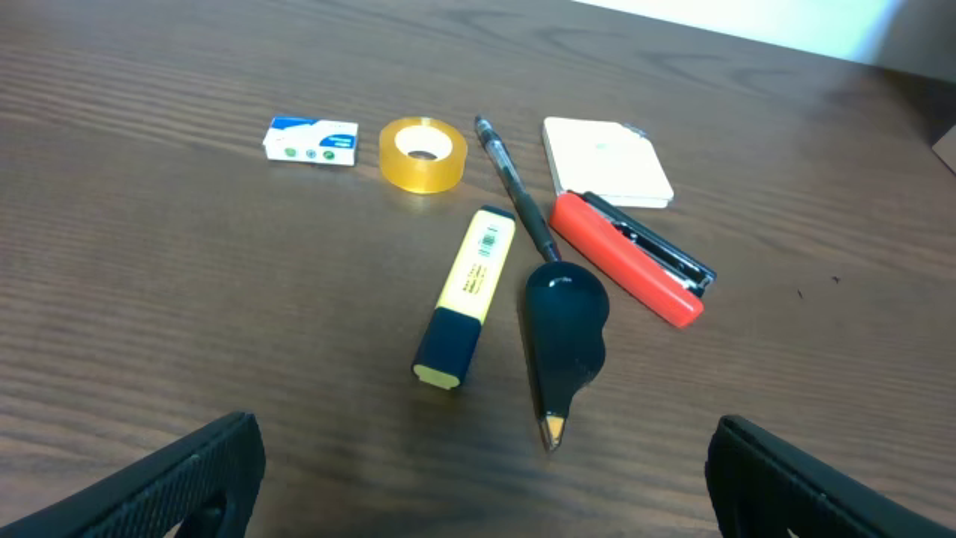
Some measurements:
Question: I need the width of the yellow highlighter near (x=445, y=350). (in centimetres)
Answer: Side to side, the width of the yellow highlighter near (x=445, y=350) is about 2.4 centimetres.

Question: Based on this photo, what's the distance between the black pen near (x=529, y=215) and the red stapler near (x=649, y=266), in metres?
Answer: The distance of the black pen near (x=529, y=215) from the red stapler near (x=649, y=266) is about 0.076 metres.

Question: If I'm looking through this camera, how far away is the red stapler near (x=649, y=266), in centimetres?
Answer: The range from the camera to the red stapler near (x=649, y=266) is 27.0 centimetres.

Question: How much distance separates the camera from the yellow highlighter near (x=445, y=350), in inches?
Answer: In camera coordinates, the yellow highlighter near (x=445, y=350) has a depth of 8.7 inches.

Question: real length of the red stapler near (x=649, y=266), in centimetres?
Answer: The estimate for the length of the red stapler near (x=649, y=266) is 9.9 centimetres.

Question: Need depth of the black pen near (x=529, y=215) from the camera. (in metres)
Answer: From the lens, the black pen near (x=529, y=215) is about 0.296 metres away.

